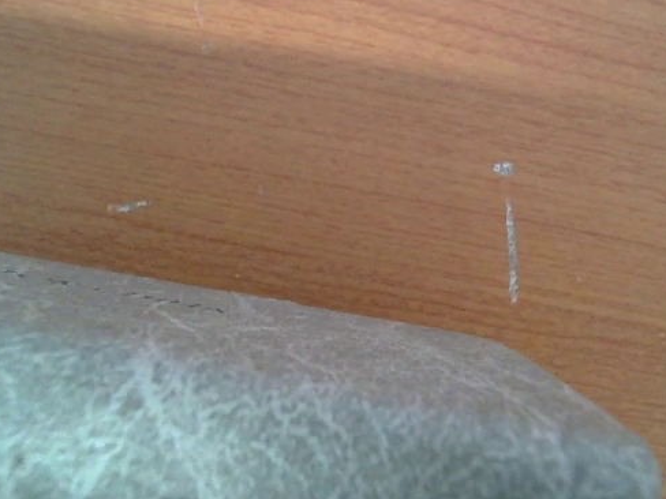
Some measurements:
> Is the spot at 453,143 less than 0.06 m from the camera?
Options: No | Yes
No
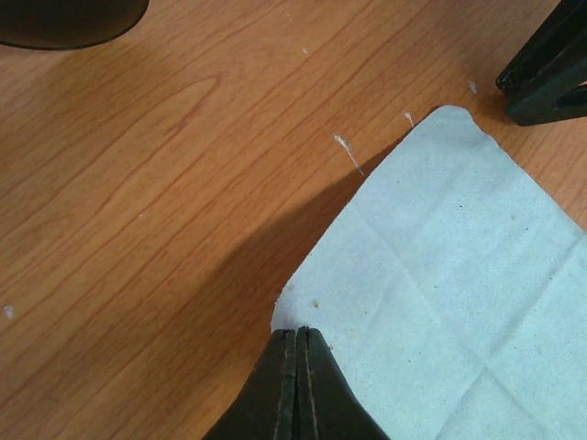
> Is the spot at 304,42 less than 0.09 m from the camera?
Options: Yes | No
No
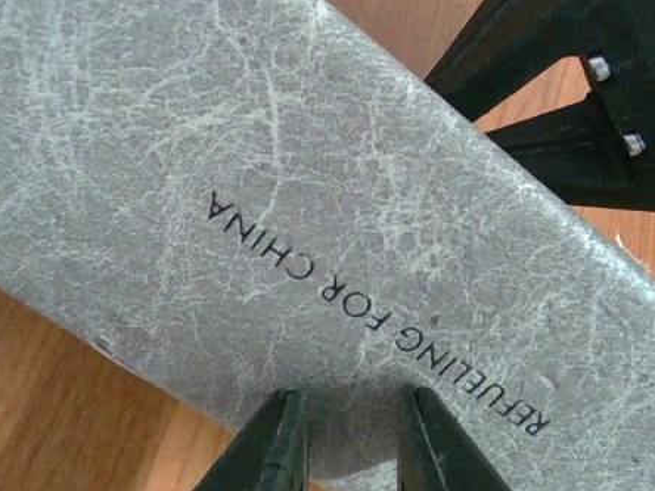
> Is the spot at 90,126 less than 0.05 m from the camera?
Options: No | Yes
No
